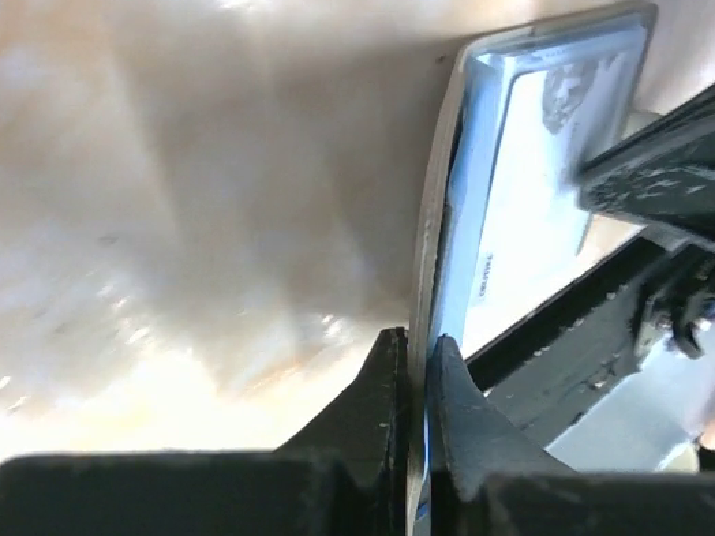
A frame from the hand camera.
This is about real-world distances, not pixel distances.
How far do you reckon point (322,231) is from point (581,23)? 3.8in.
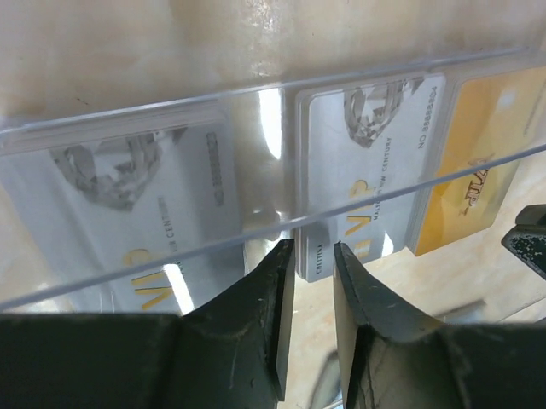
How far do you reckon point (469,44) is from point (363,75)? 1.9in.
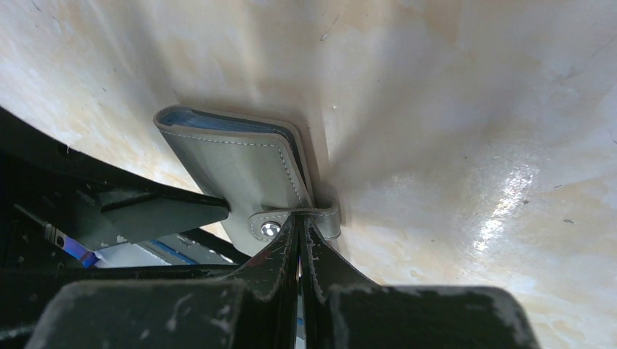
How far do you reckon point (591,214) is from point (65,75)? 10.5in.
